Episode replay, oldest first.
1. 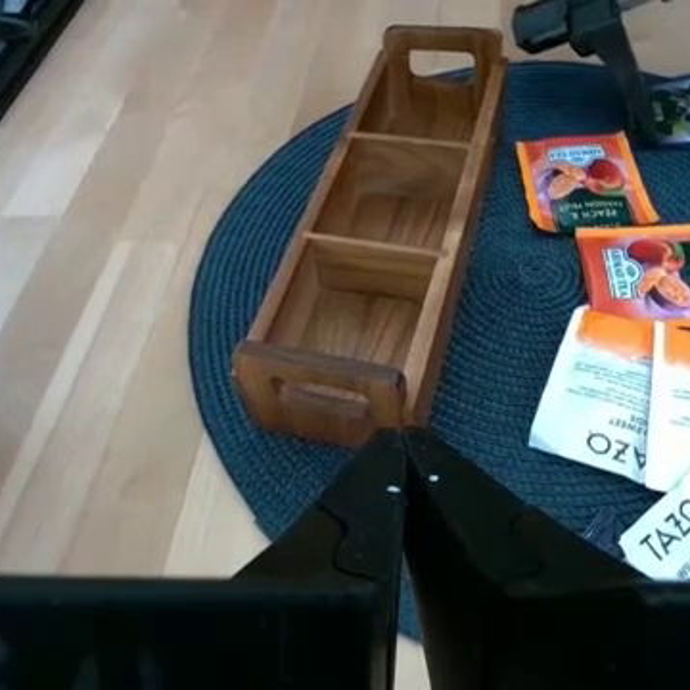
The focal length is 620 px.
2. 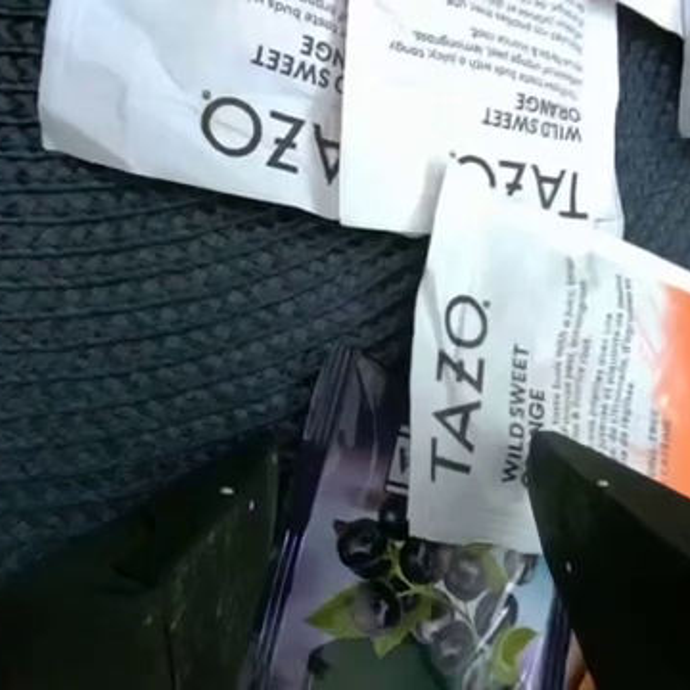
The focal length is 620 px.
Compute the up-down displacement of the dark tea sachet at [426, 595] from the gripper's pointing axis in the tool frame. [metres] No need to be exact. Estimate: 0.02 m down.
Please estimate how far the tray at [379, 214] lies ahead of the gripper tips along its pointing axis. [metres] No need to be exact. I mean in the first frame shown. 0.25 m.
